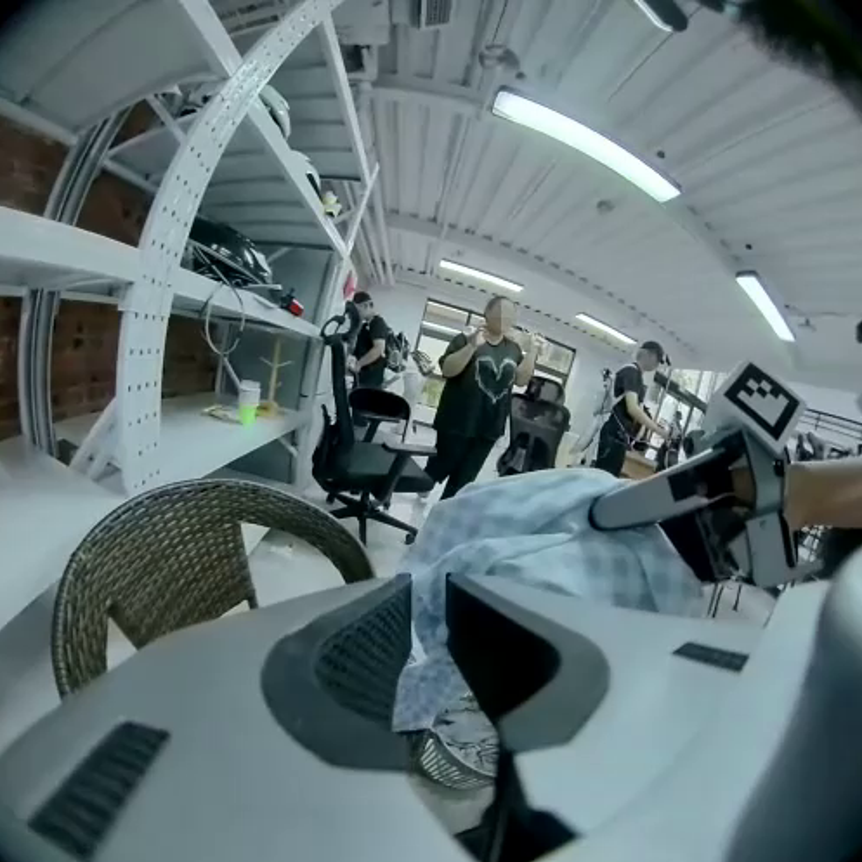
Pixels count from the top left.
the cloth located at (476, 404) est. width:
40.9 cm
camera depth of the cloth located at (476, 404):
153.8 cm
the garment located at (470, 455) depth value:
165.2 cm
